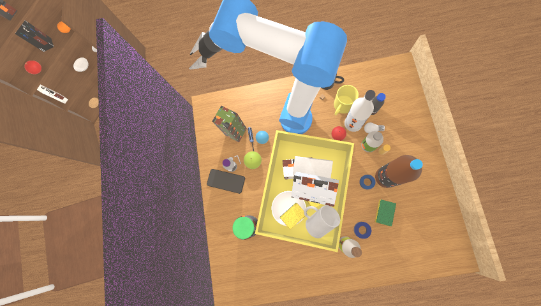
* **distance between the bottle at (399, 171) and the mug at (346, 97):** 0.448 m.
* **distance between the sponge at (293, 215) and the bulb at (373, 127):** 0.481 m.
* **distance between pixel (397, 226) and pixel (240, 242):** 0.620 m.
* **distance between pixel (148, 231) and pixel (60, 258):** 1.153 m.
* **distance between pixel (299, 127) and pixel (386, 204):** 0.450 m.
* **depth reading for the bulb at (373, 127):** 1.144 m.
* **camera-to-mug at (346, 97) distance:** 1.224 m.
